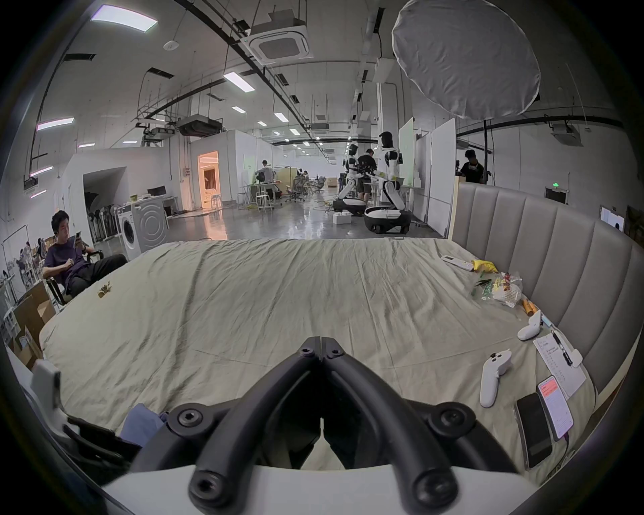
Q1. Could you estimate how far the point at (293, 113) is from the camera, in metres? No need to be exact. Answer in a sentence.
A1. In camera coordinates, the point at (293, 113) has a depth of 5.9 m.

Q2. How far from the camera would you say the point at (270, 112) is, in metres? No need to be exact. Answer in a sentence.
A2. In this image, the depth of the point at (270, 112) is roughly 5.9 m.

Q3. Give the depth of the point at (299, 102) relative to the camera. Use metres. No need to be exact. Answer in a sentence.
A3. The photo places the point at (299, 102) at a depth of 5.8 m.

